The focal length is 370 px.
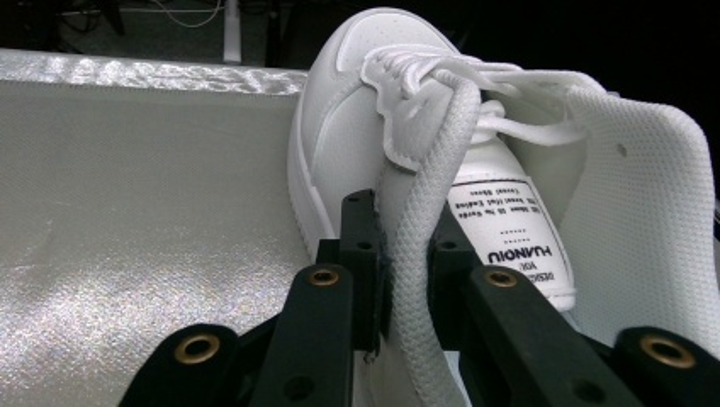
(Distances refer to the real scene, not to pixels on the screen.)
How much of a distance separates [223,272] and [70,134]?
0.334 ft

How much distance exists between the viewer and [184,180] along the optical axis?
0.562 feet

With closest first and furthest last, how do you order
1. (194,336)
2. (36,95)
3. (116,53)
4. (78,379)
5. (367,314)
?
(194,336) < (367,314) < (78,379) < (36,95) < (116,53)

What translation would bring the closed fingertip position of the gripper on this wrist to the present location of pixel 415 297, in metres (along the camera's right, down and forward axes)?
(0.002, 0.013, -0.033)

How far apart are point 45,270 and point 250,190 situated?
8.2 cm

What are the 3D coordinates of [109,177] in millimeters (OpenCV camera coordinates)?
(-111, -12, 162)

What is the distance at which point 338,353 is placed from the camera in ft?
0.177

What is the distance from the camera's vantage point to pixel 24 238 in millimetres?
139

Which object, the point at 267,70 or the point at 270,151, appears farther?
the point at 267,70

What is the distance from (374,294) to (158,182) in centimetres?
13.2

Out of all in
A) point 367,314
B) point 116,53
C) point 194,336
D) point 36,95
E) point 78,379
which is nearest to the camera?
point 194,336

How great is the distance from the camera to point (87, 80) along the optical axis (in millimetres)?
191

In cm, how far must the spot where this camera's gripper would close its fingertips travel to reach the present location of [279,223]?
7.3

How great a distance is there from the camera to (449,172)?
0.084 meters

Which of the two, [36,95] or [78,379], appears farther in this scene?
[36,95]

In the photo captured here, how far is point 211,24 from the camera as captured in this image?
1637 mm

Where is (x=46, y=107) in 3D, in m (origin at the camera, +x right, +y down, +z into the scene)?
(-0.151, -0.046, 0.176)

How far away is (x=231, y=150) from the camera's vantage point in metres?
0.189

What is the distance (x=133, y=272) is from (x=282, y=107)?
12.0cm

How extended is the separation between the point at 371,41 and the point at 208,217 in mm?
110

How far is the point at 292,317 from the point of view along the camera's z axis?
0.200ft

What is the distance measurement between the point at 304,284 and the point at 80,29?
6.061 feet

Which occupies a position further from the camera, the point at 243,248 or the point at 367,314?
the point at 243,248

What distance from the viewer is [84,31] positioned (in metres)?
1.408

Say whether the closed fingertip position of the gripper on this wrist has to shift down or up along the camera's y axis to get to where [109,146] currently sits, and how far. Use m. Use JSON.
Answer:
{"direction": "up", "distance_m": 0.034}

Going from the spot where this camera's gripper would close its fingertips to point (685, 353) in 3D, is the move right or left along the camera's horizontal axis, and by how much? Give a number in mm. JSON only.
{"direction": "right", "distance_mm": 40}

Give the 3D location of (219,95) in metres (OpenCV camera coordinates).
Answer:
(-0.080, -0.061, 0.209)
